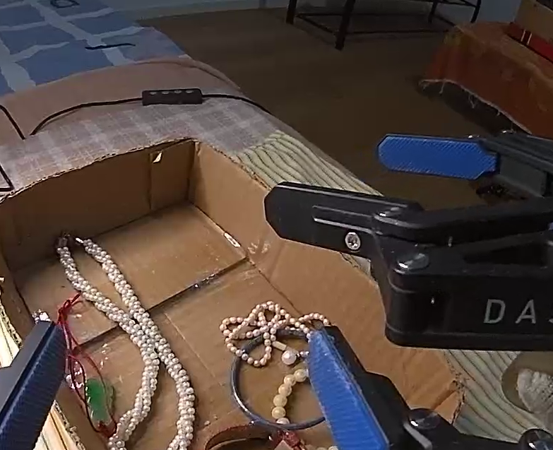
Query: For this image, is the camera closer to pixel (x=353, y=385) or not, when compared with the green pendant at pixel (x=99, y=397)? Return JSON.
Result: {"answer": true}
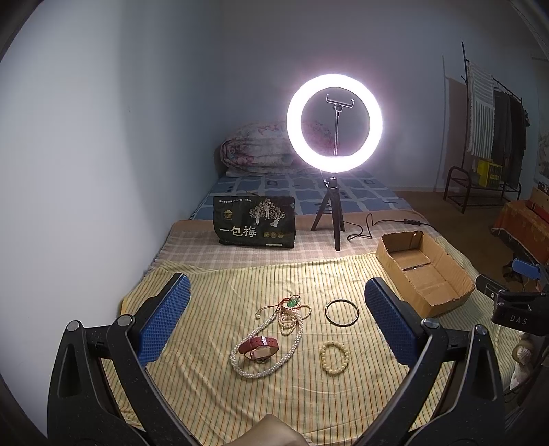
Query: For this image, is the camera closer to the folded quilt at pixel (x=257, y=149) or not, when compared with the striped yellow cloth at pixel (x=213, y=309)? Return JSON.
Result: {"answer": false}
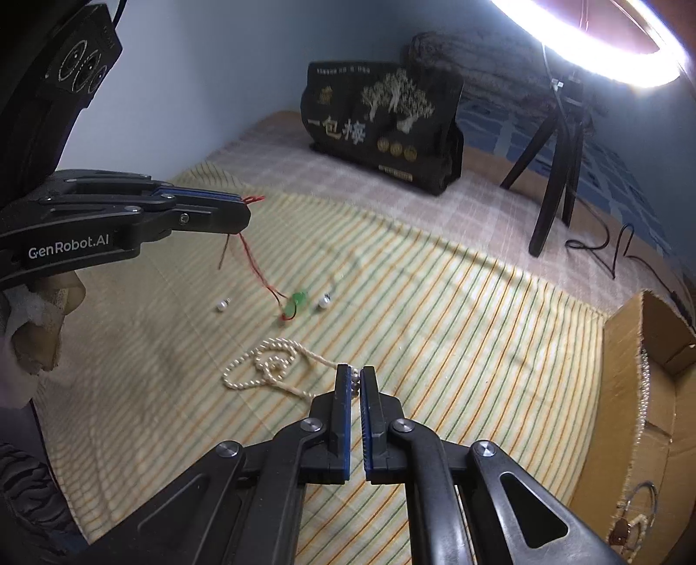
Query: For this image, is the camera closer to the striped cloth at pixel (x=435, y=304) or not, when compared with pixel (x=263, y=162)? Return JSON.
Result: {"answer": true}
